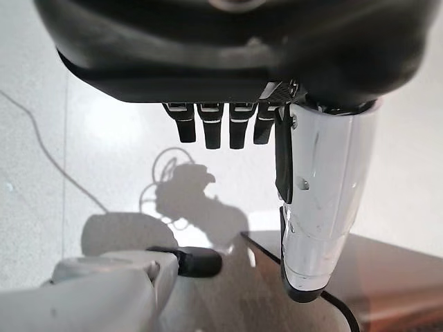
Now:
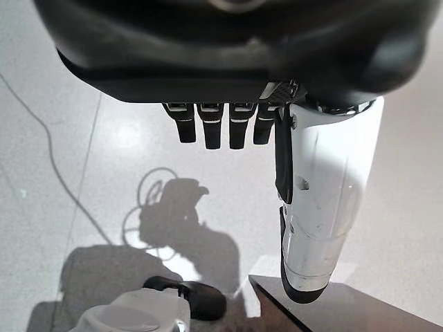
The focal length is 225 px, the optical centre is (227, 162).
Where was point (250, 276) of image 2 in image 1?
[243, 232]
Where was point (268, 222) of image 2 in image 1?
[254, 181]
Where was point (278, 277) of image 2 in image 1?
[269, 230]
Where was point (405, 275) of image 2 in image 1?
[390, 213]
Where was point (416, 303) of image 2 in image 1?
[402, 237]
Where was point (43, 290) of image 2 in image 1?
[48, 270]
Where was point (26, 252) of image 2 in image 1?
[25, 239]
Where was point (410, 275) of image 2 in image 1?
[396, 213]
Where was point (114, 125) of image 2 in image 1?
[86, 107]
